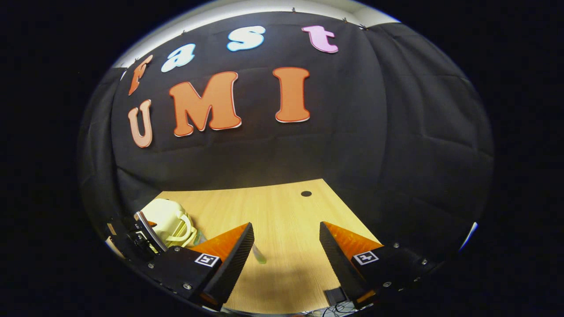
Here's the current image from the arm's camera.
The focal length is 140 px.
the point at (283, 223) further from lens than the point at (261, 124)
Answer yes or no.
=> No.
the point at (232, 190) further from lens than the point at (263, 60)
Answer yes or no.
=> Yes.
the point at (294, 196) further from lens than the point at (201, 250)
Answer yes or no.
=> Yes.
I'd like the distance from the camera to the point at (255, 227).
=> Roughly 472 mm from the viewpoint.
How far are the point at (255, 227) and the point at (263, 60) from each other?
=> About 798 mm.
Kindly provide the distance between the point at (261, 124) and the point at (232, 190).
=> roughly 425 mm
